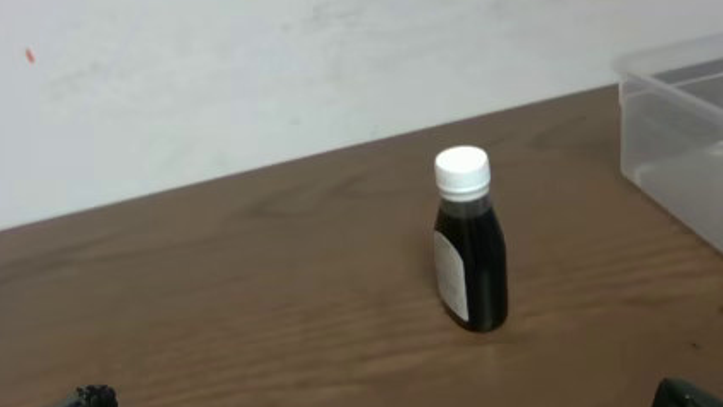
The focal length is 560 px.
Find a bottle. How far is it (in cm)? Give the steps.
Position in the image: (472, 267)
Opposite edges: (435, 240), (502, 237)
Span in the image = √((502 − 435)² + (240 − 237)²) = 67 px
Actual span ≈ 3.8 cm
Distance = focal length × actual span ÷ span in the image = 560 × 3.8 ÷ 67 = 31.8 cm
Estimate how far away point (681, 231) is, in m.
0.398
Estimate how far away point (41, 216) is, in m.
0.598
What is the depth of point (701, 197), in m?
0.377
